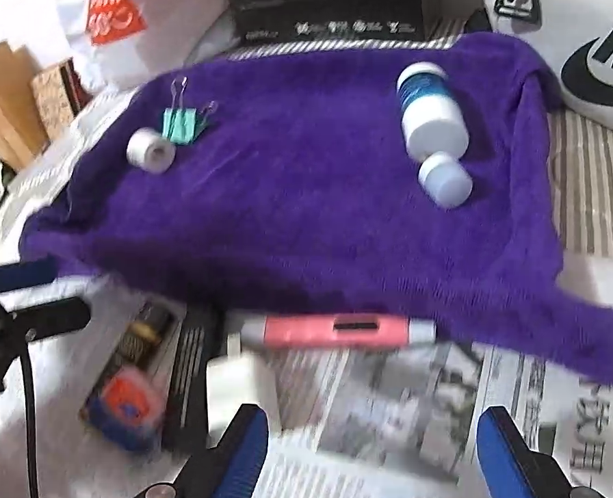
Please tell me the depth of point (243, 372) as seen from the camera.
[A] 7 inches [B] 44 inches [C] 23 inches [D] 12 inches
A
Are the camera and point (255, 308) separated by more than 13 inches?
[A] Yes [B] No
B
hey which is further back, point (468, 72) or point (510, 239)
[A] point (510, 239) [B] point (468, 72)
B
